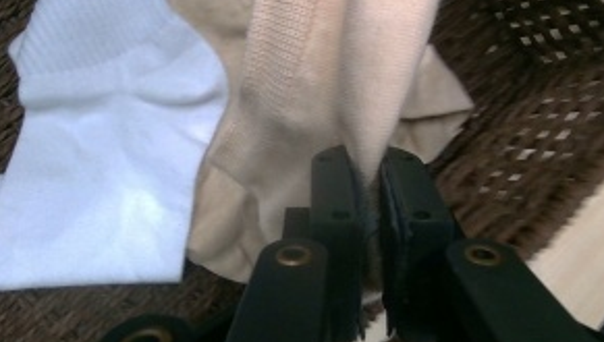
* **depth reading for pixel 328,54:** 0.093 m.
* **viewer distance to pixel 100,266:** 0.200 m.
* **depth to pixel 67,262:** 0.197 m.
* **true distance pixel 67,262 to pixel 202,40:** 0.113 m.
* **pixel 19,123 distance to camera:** 0.204 m.
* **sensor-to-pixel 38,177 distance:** 0.195 m.
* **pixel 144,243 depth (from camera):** 0.204 m.
